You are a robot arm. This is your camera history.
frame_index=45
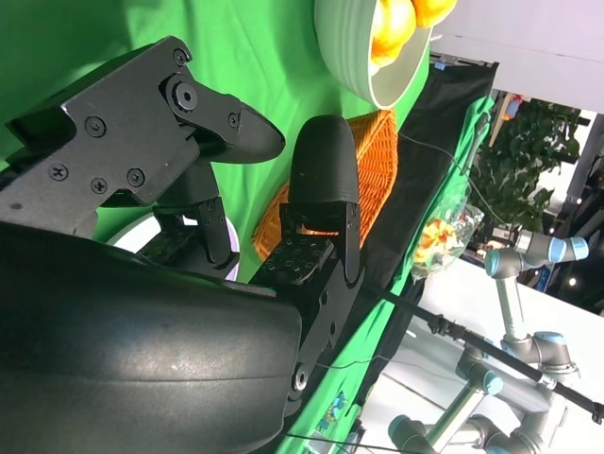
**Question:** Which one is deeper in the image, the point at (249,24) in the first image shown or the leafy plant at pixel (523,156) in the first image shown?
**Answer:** The leafy plant at pixel (523,156) in the first image shown is the farther one.

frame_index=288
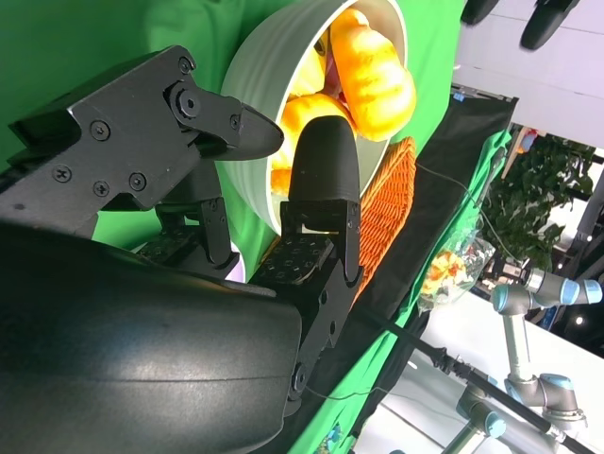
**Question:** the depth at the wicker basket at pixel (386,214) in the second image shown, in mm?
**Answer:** Maybe 569 millimeters.

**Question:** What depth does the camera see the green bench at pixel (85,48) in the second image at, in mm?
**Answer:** About 200 millimeters.

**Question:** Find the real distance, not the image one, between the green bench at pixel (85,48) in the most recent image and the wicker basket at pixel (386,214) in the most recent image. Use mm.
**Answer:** Best guess: 451 millimeters.

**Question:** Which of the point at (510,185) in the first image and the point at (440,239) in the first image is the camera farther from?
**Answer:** The point at (510,185) in the first image is farther.

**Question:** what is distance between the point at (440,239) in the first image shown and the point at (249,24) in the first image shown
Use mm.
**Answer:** Estimated: 816 millimeters.

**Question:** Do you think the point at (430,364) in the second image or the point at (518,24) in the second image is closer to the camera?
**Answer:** Pretty sure it's the point at (430,364) in the second image.

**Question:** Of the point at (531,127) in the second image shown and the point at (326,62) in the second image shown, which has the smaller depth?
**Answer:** The point at (326,62) in the second image shown is nearer.

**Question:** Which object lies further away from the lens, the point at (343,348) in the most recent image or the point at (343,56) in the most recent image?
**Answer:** The point at (343,348) in the most recent image, I'd say.

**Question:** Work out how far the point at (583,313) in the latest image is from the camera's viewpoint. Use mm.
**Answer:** It's roughly 4360 millimeters from the lens.

